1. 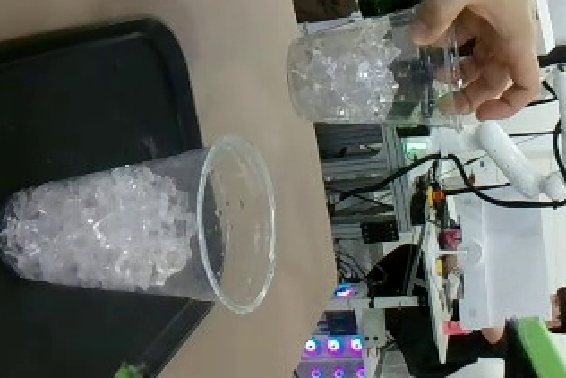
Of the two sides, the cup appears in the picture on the left.
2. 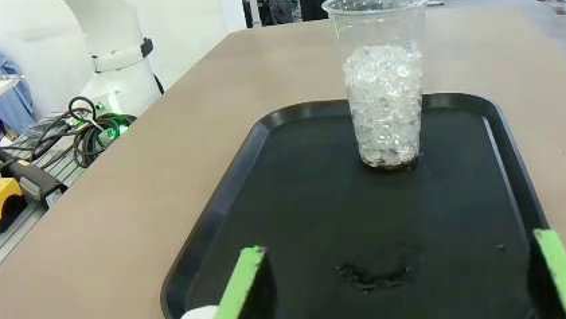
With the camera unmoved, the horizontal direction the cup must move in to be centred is left.
